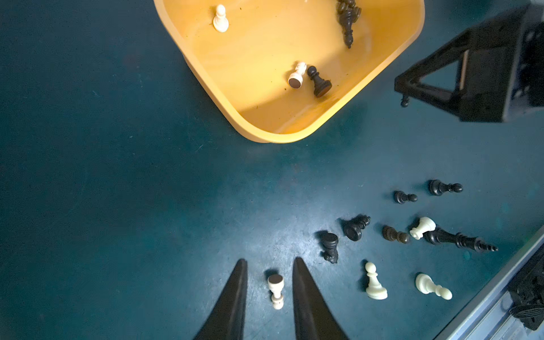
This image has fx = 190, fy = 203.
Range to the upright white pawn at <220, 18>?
Around 19.2 cm.
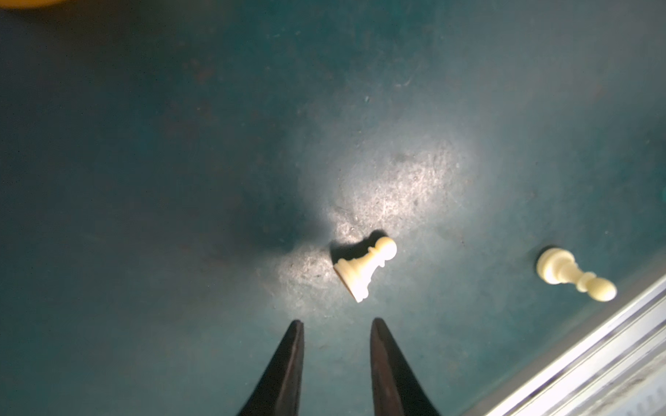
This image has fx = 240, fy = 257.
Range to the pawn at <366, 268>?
Around 12.4 cm.
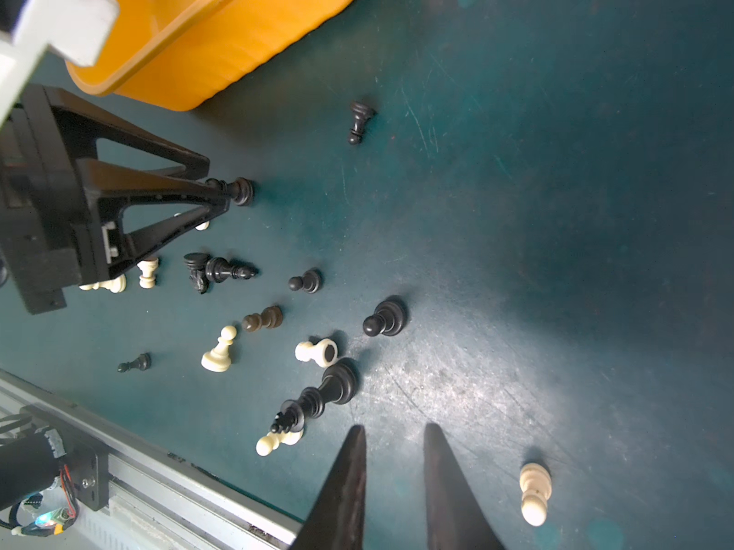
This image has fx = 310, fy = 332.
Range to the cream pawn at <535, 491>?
Around 15.1 cm.
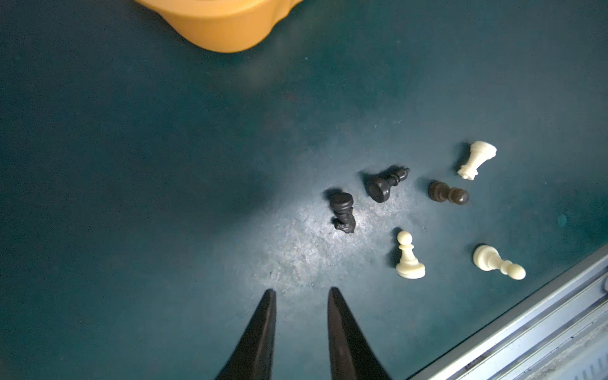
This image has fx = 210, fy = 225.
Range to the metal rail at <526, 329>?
Around 21.0 cm.
